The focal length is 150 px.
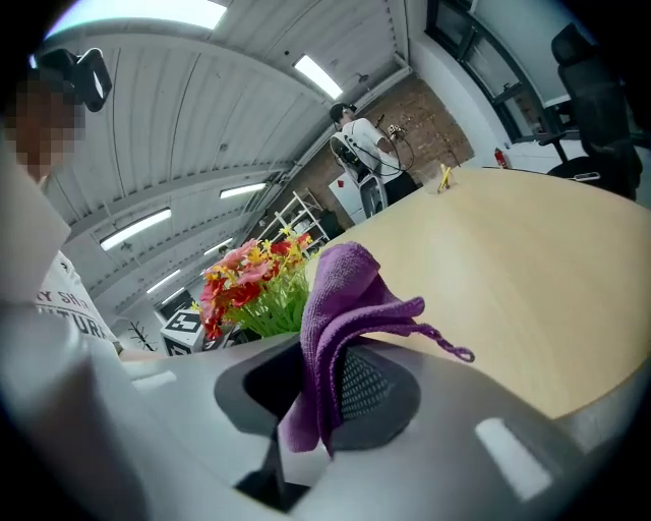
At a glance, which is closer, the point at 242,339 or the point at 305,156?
the point at 242,339

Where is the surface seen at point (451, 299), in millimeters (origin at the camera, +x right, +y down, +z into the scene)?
(176, 56, 167)

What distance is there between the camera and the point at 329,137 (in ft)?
10.822

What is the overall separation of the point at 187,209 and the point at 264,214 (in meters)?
2.866

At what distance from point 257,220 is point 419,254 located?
5968 millimetres

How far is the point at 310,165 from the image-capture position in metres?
4.075

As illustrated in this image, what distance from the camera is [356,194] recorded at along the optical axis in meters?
3.306

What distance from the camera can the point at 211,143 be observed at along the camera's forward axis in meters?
1.797

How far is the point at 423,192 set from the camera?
0.643 metres

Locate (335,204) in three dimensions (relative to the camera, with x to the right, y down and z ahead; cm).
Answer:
(41.9, -157.4, 431.4)

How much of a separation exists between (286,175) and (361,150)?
144.66 inches

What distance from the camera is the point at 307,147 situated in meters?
3.808

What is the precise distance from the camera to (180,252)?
3928 millimetres

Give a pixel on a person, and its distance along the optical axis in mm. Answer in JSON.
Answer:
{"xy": [357, 137], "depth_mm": 1040}

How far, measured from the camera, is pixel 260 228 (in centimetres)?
551.5

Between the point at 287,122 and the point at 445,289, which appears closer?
the point at 445,289

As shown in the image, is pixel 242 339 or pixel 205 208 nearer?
pixel 242 339

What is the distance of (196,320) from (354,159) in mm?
1469
